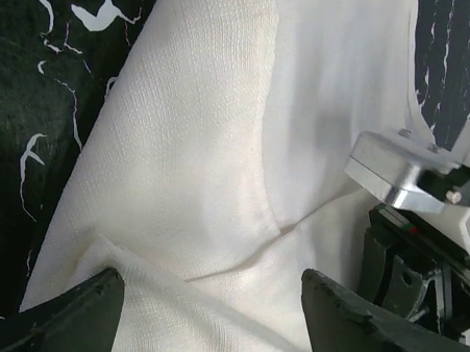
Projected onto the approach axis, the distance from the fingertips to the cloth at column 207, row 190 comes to 44 millimetres.
